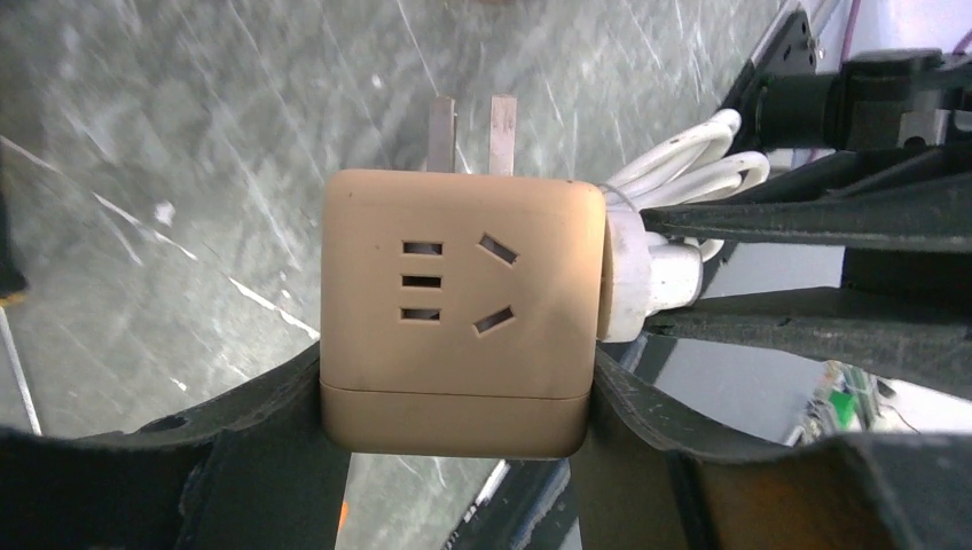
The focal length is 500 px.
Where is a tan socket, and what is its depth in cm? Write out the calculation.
Location: (460, 254)
Endpoints: (454, 454), (465, 175)
Span in the image = sqrt((465 - 454)^2 + (454 - 175)^2) = 279 px
Real span ≈ 5.4 cm
Depth = focal length * real span / span in the image = 500 * 5.4 / 279 = 9.7 cm
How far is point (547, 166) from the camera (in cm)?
31.6
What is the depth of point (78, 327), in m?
0.19
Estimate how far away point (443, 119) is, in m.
0.11
